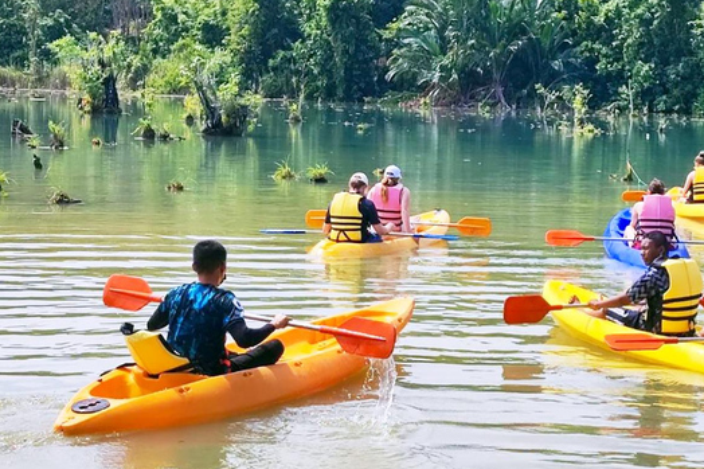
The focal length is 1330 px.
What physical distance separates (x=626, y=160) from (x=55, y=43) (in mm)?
44447

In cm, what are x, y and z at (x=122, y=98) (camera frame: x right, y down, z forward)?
(-1103, -655, 6459)

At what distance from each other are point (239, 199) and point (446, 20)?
1556 inches

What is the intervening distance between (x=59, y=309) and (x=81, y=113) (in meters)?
37.4

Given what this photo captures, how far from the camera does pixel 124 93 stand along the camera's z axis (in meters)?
68.2

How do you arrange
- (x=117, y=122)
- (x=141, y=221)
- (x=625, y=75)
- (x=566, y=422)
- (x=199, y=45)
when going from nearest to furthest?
(x=566, y=422) < (x=141, y=221) < (x=117, y=122) < (x=625, y=75) < (x=199, y=45)

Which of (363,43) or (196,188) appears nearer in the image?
(196,188)

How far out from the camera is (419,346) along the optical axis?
10.9 metres

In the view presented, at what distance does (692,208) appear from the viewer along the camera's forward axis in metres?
21.2

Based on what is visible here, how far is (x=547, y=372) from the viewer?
10161mm

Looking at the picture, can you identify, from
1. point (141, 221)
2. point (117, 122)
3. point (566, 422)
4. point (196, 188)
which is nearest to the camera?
point (566, 422)

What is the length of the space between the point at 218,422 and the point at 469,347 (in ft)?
9.93

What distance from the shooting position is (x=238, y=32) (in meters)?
67.5

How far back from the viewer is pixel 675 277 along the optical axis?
33.5 feet

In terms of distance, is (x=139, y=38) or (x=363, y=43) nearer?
(x=363, y=43)

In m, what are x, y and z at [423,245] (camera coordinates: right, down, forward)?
(0.94, 0.14, 17.33)

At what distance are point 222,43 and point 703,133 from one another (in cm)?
3176

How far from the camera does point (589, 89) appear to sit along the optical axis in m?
60.3

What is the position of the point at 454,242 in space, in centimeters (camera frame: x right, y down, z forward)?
(136, 11, 1764)

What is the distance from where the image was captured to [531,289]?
14.0 meters

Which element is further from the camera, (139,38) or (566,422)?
(139,38)

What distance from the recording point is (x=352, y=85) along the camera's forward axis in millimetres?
65623

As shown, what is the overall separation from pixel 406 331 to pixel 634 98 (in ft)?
162
